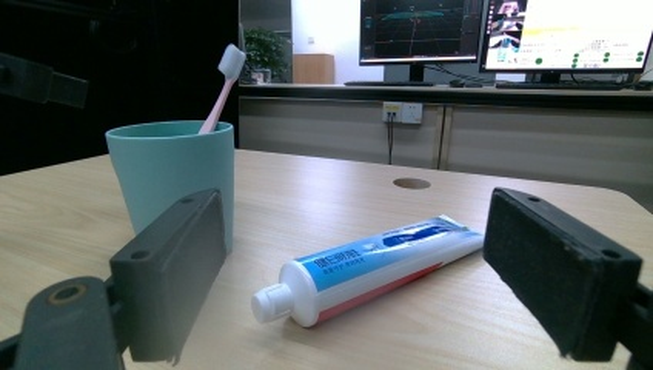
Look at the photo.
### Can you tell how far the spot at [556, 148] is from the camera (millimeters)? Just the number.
1286

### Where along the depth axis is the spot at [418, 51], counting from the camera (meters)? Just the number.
1.705

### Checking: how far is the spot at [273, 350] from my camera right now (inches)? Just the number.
6.9

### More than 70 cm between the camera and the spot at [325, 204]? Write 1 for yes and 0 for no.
0

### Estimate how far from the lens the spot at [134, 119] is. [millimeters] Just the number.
1386

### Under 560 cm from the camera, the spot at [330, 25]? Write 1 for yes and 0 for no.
1

